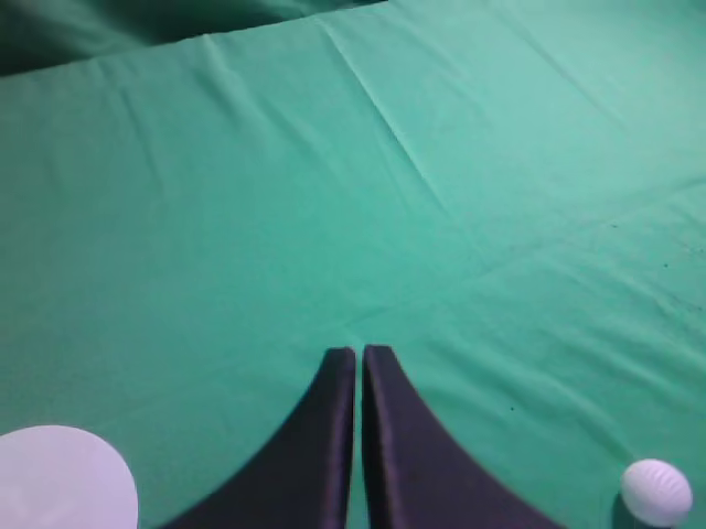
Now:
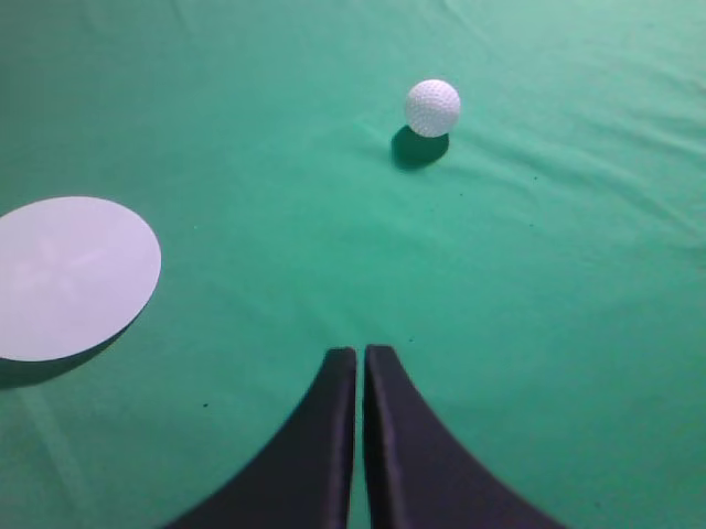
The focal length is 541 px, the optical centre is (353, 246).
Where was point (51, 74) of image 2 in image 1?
[16, 245]
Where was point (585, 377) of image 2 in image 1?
out of view
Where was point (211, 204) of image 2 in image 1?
[192, 429]
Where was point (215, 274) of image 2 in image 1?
hidden
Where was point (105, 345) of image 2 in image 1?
out of view
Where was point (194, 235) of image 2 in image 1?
[175, 471]
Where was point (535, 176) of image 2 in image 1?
[510, 406]
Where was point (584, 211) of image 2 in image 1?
[554, 450]
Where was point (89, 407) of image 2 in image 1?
out of view
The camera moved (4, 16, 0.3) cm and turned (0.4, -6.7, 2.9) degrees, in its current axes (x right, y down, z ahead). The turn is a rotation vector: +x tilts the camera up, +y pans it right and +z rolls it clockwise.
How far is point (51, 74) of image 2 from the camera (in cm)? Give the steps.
In image 1: (16, 245)
Lens distortion: small
With the camera's turn undone = (16, 245) rotated by (-0.4, 6.7, -2.9) degrees = (99, 263)
Shift in y = 263 - 74 = 189 px
Pixels from centre = 263 - 246 = 17 px
Depth = (focal length * move down - pixels from centre * move ahead) / shift = (541 * 16 - 17 * 0.3) / 189 = (8656 - 5.1) / 189 = 8650.9 / 189 = 45.8 cm
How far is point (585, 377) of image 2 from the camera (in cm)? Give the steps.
In image 1: out of view, so can't triangulate
Estimated depth: about 29.6 cm
